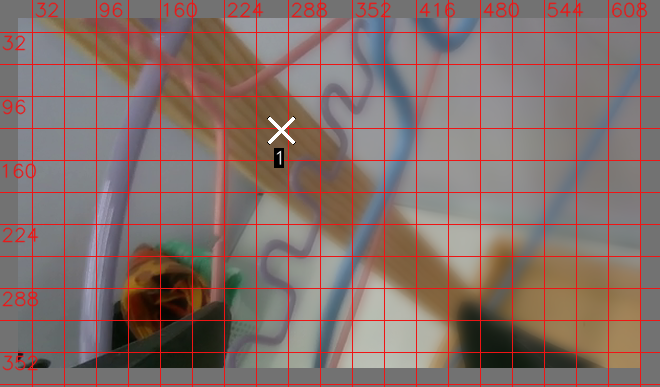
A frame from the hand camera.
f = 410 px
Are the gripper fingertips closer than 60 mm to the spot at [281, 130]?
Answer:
no
